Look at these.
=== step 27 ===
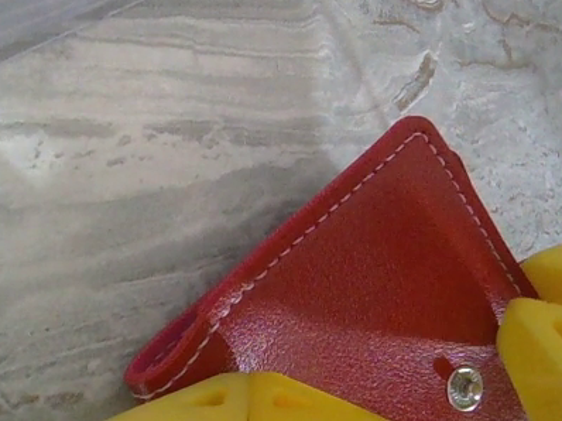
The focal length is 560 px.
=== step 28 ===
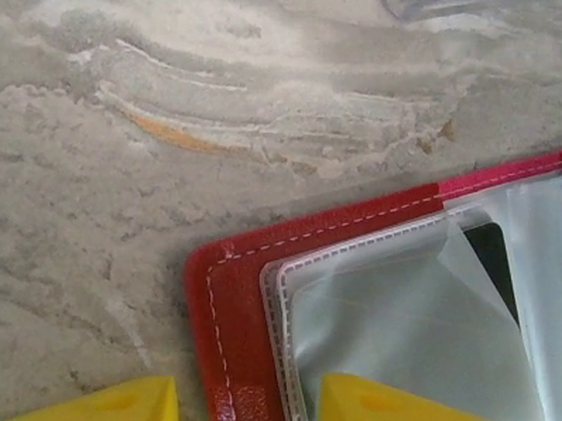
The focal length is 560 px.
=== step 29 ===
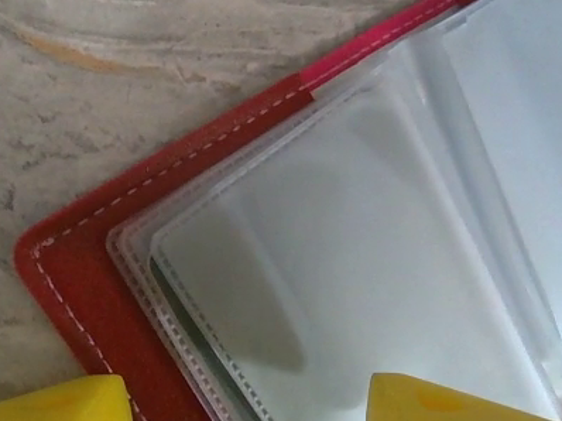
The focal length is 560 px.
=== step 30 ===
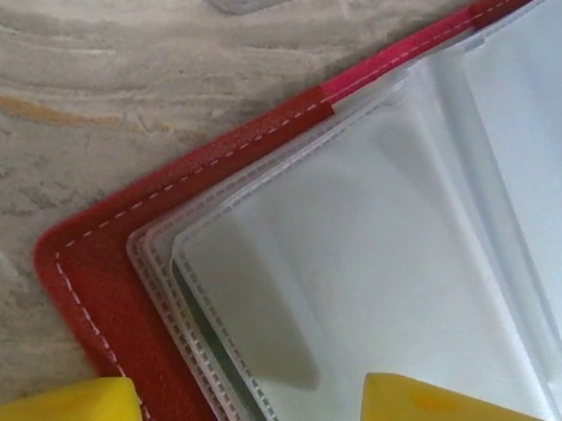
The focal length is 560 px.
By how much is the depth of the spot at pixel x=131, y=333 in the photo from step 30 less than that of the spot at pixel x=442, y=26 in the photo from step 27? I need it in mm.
71
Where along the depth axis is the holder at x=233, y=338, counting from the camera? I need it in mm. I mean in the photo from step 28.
95
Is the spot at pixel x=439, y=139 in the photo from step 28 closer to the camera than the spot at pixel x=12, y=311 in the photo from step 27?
No
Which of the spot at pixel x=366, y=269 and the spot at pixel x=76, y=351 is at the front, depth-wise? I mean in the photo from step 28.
spot at pixel x=76, y=351
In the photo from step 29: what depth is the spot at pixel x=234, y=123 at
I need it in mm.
99
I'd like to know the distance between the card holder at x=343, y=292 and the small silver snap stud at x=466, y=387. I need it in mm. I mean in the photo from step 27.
36
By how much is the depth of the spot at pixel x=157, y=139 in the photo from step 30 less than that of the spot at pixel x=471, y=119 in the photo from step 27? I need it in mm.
72
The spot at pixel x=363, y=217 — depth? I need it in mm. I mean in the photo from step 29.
109
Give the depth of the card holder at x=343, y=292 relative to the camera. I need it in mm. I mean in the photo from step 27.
102
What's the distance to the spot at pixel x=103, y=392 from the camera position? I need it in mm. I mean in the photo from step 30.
80
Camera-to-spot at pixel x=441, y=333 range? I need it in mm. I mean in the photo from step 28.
115
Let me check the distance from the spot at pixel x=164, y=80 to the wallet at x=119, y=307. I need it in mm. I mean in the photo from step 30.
39
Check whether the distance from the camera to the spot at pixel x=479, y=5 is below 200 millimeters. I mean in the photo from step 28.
Yes
